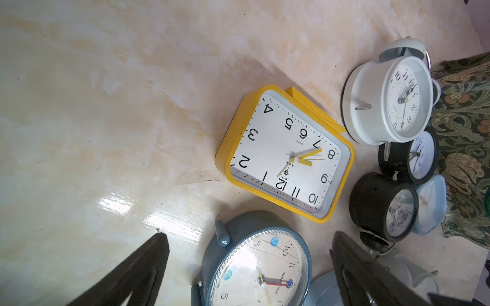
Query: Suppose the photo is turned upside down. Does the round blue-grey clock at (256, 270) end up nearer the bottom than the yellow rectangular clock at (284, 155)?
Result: no
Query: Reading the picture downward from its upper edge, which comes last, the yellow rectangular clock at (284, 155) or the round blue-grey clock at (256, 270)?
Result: the round blue-grey clock
